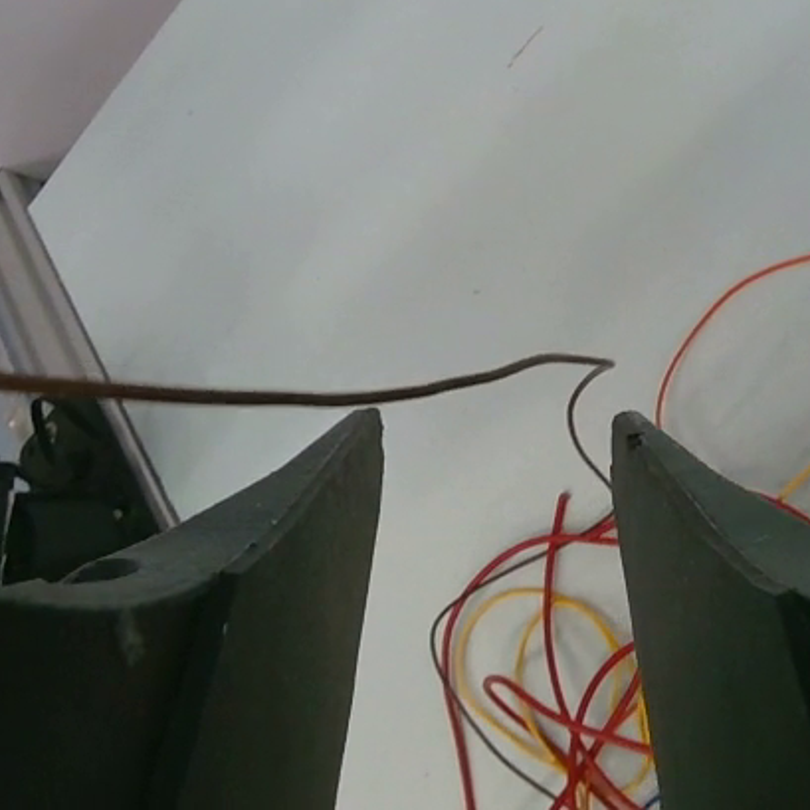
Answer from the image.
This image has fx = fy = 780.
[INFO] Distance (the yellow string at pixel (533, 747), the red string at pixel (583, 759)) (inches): 1.1
